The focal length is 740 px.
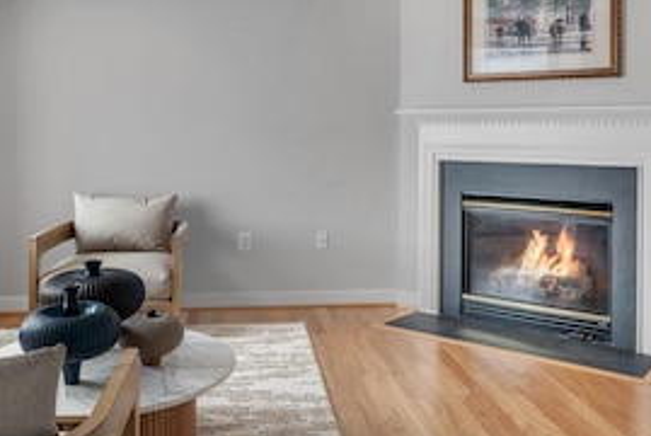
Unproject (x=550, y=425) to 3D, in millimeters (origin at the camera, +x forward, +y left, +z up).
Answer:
(3184, -920, -830)

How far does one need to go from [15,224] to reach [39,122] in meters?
0.68

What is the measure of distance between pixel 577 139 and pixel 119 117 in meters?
2.89

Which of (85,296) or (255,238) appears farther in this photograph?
(255,238)

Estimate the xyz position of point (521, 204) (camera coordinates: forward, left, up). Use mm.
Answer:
(4587, -1199, 101)

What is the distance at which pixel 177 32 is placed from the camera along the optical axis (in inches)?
189

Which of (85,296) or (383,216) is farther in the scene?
(383,216)

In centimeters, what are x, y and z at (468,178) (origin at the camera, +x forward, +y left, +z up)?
(474, -91, 27)

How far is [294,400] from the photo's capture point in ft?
11.1

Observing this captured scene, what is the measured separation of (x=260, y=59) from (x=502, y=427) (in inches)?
111

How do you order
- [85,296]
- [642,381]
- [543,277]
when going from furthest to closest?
[543,277] > [642,381] > [85,296]

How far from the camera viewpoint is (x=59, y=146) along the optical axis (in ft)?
15.7

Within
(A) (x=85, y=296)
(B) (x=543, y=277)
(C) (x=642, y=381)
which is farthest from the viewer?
(B) (x=543, y=277)

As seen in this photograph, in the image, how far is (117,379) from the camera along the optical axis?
169 centimetres

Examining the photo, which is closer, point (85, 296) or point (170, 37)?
point (85, 296)

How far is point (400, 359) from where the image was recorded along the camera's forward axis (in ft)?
13.2

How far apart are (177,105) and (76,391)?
2800 millimetres

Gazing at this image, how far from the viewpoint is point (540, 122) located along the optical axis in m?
4.40

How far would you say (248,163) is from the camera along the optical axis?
195 inches

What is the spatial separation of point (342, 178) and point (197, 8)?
1.51 metres

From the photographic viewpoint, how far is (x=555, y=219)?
4504 mm

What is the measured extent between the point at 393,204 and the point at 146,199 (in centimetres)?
166

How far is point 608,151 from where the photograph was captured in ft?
13.8
